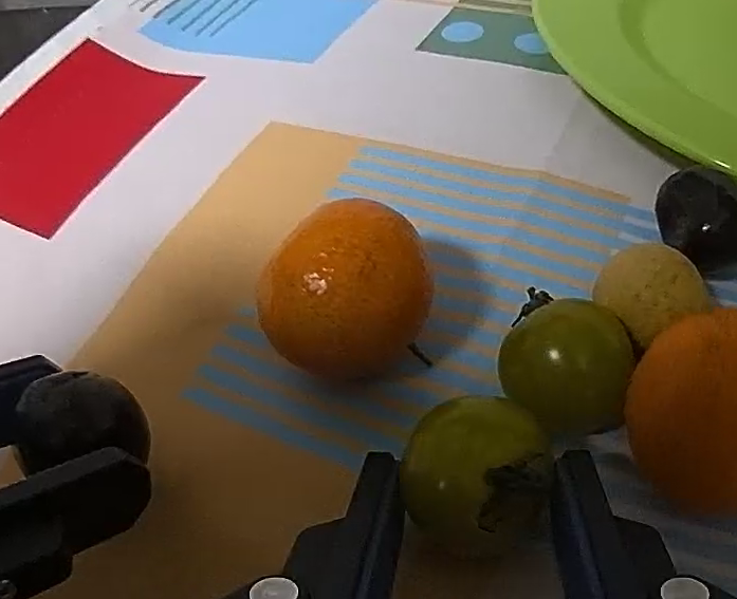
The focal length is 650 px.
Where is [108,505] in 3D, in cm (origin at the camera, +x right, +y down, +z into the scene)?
(-5.0, 3.8, 11.3)

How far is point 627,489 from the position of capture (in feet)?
0.406

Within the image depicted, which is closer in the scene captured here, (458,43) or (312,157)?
(312,157)

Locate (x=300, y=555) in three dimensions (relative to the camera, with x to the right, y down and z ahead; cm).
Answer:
(-1.1, 3.8, 9.2)

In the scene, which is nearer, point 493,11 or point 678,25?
point 678,25

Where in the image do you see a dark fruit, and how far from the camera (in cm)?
(706, 217), 14.0 cm

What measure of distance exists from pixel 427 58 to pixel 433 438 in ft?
0.552

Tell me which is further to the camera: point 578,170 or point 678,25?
point 678,25

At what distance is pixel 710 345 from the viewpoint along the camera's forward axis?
104 mm

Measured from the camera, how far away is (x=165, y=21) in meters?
0.289

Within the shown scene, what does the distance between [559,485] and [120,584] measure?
0.331 feet

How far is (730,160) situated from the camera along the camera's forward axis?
0.498 feet

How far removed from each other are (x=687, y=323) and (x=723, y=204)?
4.7 cm

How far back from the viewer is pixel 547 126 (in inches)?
7.81

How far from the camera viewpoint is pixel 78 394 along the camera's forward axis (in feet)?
0.390

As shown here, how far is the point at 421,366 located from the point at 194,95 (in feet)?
0.530

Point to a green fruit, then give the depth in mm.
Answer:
(476, 486), 105 mm

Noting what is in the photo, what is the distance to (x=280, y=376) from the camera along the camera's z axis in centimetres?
15.9

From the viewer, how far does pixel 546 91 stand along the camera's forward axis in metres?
0.210
